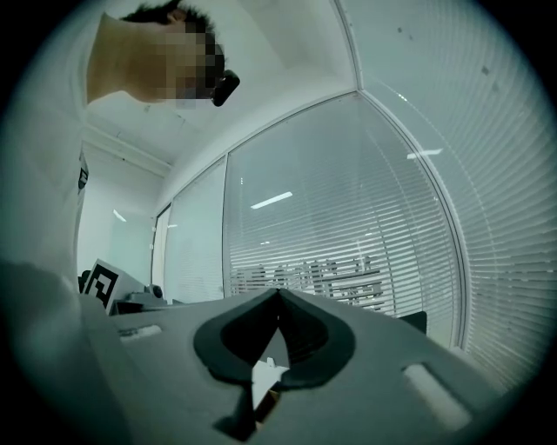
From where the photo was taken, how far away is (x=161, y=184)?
2178mm

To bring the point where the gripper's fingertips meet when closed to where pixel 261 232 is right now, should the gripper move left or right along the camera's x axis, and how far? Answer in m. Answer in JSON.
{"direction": "left", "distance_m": 0.083}

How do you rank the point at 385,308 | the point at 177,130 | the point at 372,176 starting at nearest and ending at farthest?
the point at 385,308 → the point at 372,176 → the point at 177,130

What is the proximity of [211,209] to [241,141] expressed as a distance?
2.008ft

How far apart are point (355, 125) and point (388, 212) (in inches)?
19.72

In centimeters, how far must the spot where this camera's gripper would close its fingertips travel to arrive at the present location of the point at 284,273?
50.7

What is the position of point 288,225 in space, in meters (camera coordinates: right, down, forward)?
(0.045, 0.022, 0.623)

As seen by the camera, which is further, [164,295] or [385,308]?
[164,295]

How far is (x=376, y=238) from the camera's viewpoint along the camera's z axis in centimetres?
43.8

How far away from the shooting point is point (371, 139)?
1.697ft

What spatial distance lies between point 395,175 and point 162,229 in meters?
2.597

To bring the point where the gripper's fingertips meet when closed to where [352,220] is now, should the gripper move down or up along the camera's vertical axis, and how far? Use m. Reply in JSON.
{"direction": "up", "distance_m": 0.055}

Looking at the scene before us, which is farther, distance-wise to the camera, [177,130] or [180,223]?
[177,130]

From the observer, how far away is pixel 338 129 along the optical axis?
613 mm

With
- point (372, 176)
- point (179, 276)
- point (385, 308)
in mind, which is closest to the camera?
point (385, 308)

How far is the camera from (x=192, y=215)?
1122 mm

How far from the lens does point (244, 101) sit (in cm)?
126.7

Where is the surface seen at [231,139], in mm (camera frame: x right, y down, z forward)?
(-441, -767, 1102)

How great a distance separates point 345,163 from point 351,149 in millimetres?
87

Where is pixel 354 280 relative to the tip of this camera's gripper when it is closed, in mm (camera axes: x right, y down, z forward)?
(292, 172, 332)

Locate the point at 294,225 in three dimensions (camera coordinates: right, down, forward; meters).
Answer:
(0.072, 0.022, 0.610)

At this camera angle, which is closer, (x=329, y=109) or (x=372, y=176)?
(x=372, y=176)

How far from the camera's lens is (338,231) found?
513 mm

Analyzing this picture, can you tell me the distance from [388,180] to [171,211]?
2153mm

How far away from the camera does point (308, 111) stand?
745mm

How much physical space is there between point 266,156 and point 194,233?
860mm

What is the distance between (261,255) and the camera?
65.5 centimetres
